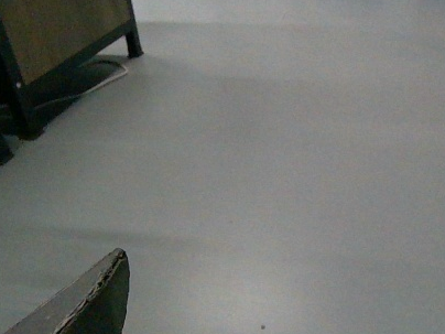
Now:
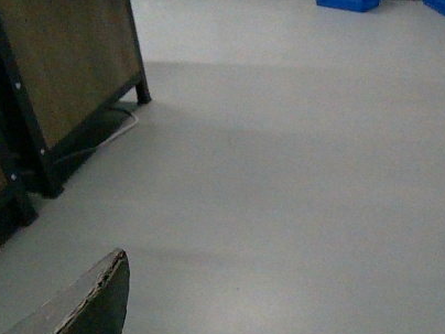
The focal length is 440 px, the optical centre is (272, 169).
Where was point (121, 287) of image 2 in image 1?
on the gripper
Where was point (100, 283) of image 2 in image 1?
on the gripper
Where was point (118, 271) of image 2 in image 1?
on the gripper
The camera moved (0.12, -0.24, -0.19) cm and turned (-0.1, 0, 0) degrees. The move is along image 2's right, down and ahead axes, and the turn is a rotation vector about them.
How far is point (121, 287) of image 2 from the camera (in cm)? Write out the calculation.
Same point in image 1: it moves with the camera, so can't triangulate
Depth ≈ 9.4 cm
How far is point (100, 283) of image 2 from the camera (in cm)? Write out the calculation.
Same point in image 1: it moves with the camera, so can't triangulate
Depth ≈ 8.4 cm
